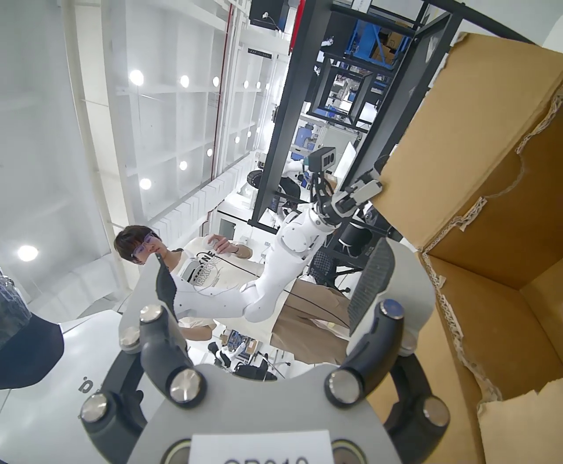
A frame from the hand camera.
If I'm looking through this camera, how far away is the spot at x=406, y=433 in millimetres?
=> 60 mm.
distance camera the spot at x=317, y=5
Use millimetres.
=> 521 mm.
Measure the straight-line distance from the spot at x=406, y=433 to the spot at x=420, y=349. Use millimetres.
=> 190 mm.
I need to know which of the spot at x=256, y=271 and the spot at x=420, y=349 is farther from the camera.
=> The spot at x=256, y=271.
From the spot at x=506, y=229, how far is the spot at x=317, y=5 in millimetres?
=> 694 mm.
